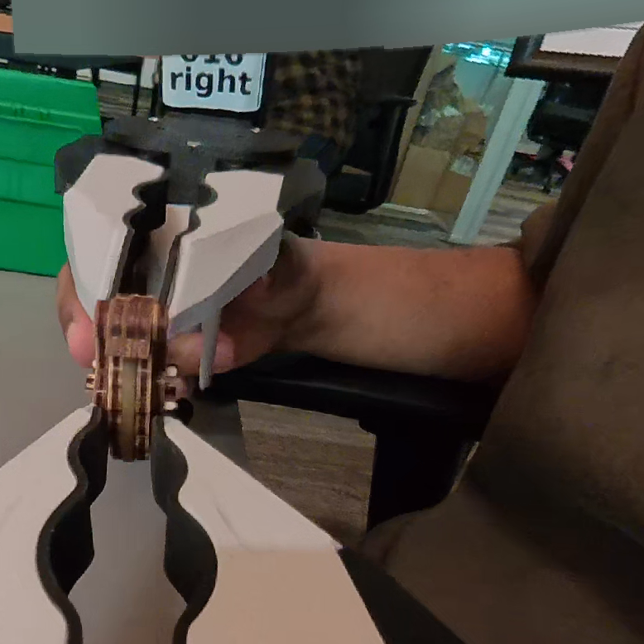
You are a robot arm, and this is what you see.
Report the depth value at the spot at pixel [40, 577]. No need to be exact. around 8 centimetres
what's the real distance the spot at pixel [347, 125] to the spot at pixel [370, 236]
No need to be exact. around 168 centimetres
I'd like the distance from the camera to the spot at pixel [242, 350]. No need to be exact. around 30 centimetres
